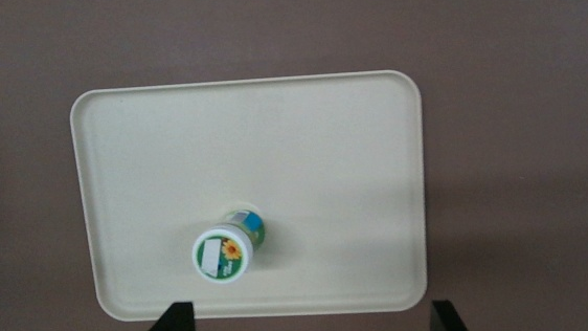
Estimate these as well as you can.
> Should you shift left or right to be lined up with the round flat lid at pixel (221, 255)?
left
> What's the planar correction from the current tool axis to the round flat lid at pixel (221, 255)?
10.2 cm left and 5.9 cm down
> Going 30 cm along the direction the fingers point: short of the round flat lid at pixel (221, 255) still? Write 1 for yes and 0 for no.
0
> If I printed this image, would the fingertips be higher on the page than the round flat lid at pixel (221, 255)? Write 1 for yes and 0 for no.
0
